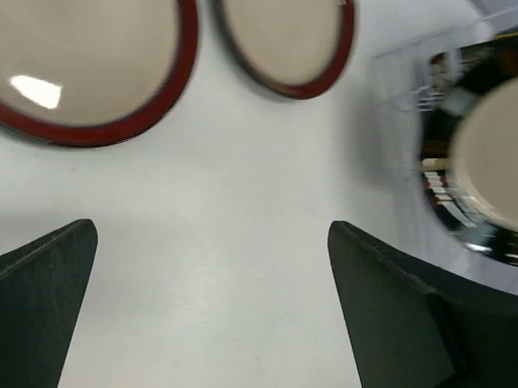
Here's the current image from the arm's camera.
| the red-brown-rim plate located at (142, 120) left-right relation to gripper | left |
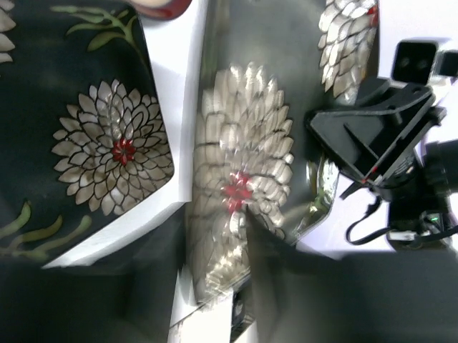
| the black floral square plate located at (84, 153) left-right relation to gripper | left |
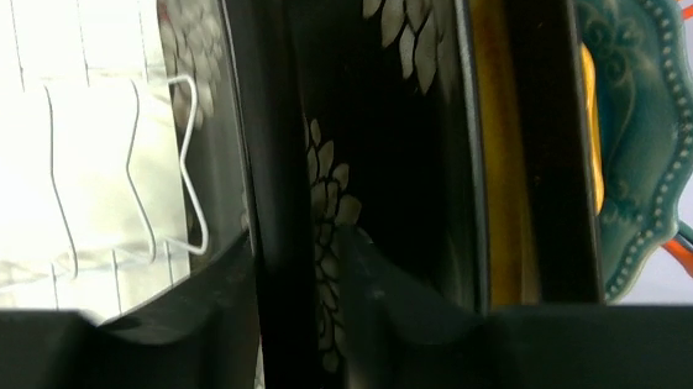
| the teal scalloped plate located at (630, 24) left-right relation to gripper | right |
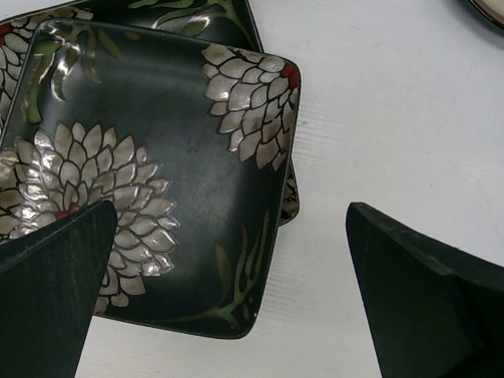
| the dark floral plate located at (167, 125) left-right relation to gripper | left |
